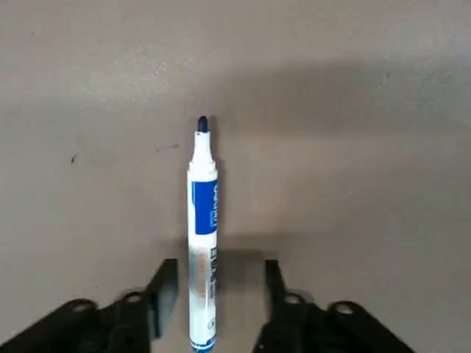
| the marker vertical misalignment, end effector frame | 2.4 centimeters up |
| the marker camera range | 14.3 centimeters |
